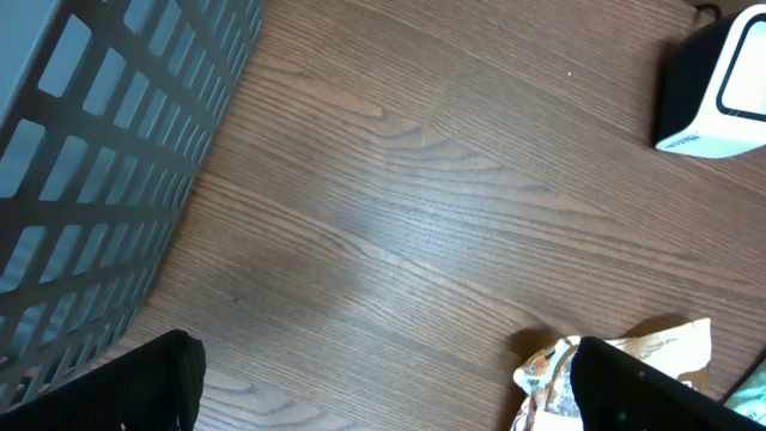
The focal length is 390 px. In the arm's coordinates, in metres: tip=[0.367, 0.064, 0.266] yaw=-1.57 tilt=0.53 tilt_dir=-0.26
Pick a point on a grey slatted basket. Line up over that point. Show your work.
Grey slatted basket: pixel (121, 67)
Spot straight below the gripper: (339, 266)
Gap right in the picture ≈ -0.100 m
Gap up in the picture ≈ 0.098 m
Picture right, in the arm's axes = (cos(yaw), sin(yaw)) = (cos(-1.57), sin(-1.57)) = (0.001, -1.000)
Picture up, in the arm's axes = (-sin(yaw), cos(yaw)) = (1.000, 0.001)
Move = gap right × picture right + gap up × picture up = -0.100 × (0.001, -1.000) + 0.098 × (1.000, 0.001) = (0.098, 0.100) m
Goal = tip + move = (0.367, 0.064) + (0.098, 0.100) = (0.465, 0.164) m
Distance to move = √(0.098² + 0.100²) = 0.140 m
Lined up to begin with (within 0.02 m)? 0.140 ≥ 0.02, so no
